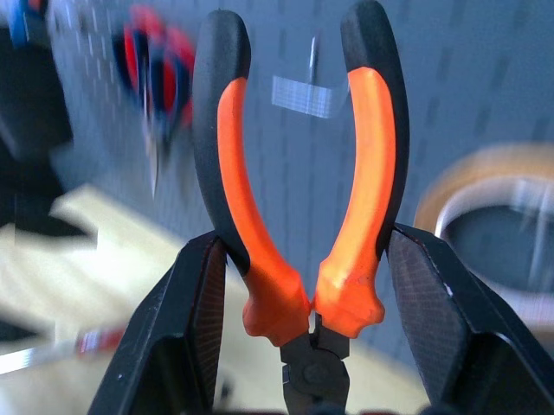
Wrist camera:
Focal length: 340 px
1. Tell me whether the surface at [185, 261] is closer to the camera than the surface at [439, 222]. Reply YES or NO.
YES
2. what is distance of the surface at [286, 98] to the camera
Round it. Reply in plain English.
Somewhere near 0.23 meters.
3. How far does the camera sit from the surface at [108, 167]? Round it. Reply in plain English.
It's 0.50 meters away.
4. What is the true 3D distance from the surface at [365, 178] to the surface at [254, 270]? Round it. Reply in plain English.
Somewhere around 0.04 meters.
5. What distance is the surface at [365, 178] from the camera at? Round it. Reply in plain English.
The depth is 0.09 meters.
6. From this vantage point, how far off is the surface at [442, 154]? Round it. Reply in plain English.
0.19 meters or so.
